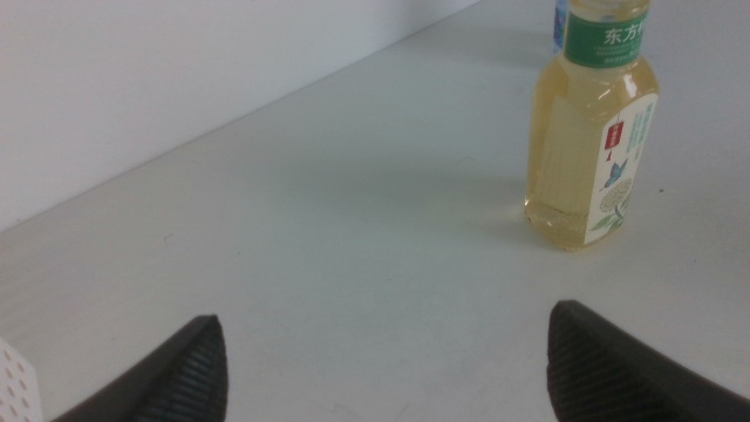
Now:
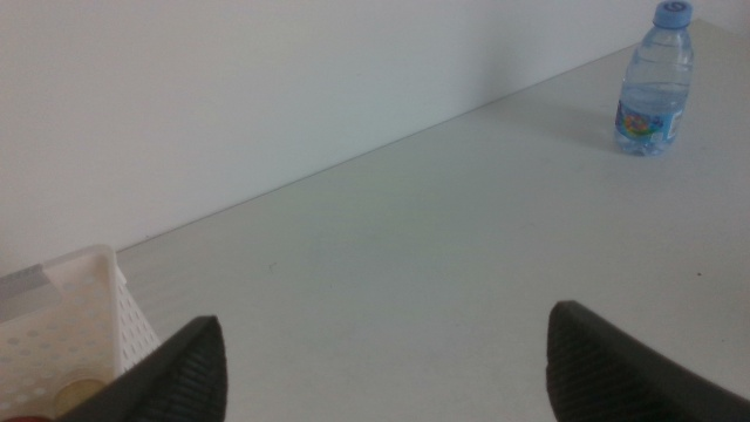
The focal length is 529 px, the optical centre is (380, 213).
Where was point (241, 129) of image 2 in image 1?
[112, 78]
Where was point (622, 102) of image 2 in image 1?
[558, 10]
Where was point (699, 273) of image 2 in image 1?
[661, 189]
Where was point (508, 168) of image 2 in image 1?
[438, 100]
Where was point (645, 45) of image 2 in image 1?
out of view
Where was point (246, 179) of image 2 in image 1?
[132, 143]
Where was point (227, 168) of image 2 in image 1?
[104, 129]
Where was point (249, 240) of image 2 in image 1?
[139, 214]
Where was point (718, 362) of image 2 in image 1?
[695, 286]
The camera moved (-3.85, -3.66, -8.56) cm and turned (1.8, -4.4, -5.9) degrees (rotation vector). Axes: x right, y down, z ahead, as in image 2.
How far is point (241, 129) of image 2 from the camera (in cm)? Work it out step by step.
In image 1: (112, 78)
Lens distortion: small
Corrected for the turn = (112, 78) rotated by (-1.8, 4.4, 5.9) degrees = (177, 76)
Disparity in x = 177 - 241 = -64 px
Pixels from centre = 177 - 380 = -203 px
Depth = (focal length * move right - pixels from centre * move ahead) / disparity = (529 * (-3.85) - (-203) * (-8.56)) / (-64) = (-2036.65 - 1737.68) / (-64) = -3774.33 / (-64) = 59.0 cm
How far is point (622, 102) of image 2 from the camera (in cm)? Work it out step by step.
In image 1: (558, 10)
Lens distortion: small
Corrected for the turn = (558, 10) rotated by (-1.8, 4.4, 5.9) degrees = (622, 45)
Disparity in y = 45 - 102 = -57 px
Pixels from centre = 45 - 213 = -168 px
Depth = (focal length * move down - pixels from centre * move ahead) / disparity = (529 * (-3.66) - (-168) * (-8.56)) / (-57) = (-1936.14 - 1438.08) / (-57) = -3374.22 / (-57) = 59.2 cm
